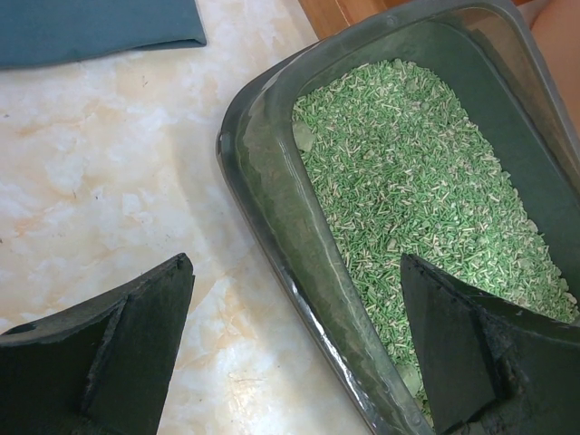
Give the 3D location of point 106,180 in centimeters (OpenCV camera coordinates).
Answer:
(-14.5, -2.9, 27.1)

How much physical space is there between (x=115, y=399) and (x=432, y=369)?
0.305 ft

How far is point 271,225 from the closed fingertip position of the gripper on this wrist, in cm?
8.3

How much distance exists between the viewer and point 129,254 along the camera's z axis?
0.266 metres

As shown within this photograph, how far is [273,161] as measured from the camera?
20.6 centimetres

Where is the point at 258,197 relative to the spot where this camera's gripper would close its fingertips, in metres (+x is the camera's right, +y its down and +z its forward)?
(-0.024, -0.033, 0.080)

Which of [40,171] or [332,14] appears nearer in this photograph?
[40,171]

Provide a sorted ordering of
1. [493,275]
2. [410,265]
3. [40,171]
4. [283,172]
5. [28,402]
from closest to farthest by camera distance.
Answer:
[28,402] < [410,265] < [283,172] < [40,171] < [493,275]

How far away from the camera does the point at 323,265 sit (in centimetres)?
20.8

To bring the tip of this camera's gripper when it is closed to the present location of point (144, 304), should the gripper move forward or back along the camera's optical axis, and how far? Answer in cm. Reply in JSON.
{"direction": "back", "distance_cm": 4.6}

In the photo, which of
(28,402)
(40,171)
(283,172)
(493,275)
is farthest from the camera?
(493,275)

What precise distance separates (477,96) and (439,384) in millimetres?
296

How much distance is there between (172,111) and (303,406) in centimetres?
26.1

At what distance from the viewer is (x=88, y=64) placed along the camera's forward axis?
11.08 inches

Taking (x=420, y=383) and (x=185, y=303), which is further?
(x=420, y=383)

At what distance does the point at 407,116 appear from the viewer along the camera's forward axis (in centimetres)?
33.4

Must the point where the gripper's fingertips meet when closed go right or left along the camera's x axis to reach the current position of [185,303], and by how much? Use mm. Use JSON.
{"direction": "left", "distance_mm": 44}

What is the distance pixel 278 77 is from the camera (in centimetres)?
19.8

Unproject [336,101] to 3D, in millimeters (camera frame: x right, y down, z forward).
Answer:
(38, -104, 317)

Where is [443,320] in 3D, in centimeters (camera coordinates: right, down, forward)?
(4.4, 3.0, 10.4)

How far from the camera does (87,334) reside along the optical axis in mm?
76

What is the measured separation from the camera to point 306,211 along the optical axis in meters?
0.201

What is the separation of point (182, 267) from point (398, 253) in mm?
198

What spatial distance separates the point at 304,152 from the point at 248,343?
163mm

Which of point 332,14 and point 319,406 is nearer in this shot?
point 319,406

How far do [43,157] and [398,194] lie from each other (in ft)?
0.919

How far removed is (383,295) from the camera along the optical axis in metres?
0.278
